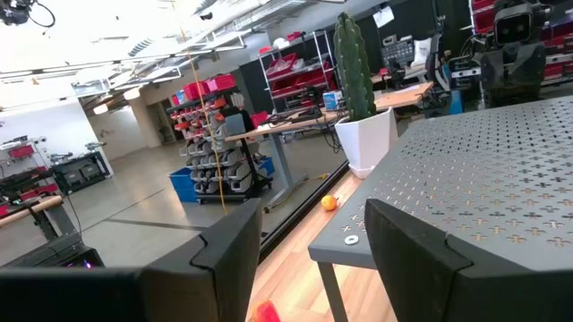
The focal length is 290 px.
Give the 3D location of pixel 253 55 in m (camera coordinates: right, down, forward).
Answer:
(-0.663, -2.036, 5.462)

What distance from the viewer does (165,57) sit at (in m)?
5.408

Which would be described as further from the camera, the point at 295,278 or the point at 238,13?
the point at 238,13

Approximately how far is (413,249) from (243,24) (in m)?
5.802

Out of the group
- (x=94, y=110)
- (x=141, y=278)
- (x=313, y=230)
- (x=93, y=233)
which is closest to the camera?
(x=141, y=278)

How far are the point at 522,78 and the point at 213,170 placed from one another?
121.67 inches

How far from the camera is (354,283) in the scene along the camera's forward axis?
1.205ft

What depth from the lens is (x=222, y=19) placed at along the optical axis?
16.310ft

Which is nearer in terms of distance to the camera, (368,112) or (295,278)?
(295,278)

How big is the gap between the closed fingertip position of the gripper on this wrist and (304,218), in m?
0.477

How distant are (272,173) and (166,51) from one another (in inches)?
133.02

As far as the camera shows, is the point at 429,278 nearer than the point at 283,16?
Yes

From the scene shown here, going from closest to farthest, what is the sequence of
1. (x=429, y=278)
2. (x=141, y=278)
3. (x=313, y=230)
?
(x=141, y=278)
(x=429, y=278)
(x=313, y=230)

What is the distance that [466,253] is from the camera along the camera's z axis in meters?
0.064

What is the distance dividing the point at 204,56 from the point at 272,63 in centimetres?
147.0

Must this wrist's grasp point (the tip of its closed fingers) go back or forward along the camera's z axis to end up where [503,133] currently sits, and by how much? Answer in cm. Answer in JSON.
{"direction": "forward", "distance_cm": 16.9}

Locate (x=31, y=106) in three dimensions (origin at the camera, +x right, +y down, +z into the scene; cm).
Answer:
(-435.8, -96.2, 485.9)

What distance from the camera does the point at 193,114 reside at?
10.323 feet

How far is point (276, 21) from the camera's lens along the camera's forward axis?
17.200 ft

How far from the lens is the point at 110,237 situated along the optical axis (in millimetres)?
3209

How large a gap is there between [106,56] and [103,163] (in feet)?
6.605

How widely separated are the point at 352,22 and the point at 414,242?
2.144 ft

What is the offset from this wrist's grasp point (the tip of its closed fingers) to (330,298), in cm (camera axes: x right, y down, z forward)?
(2.2, 8.6, 11.5)

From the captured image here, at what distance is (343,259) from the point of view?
0.604 ft

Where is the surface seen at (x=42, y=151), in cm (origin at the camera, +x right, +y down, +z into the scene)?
(-433.6, -21.1, 504.4)

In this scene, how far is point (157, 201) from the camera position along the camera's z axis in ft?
13.342

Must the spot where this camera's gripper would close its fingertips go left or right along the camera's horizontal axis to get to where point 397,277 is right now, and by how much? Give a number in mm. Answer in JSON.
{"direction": "right", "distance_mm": 21}
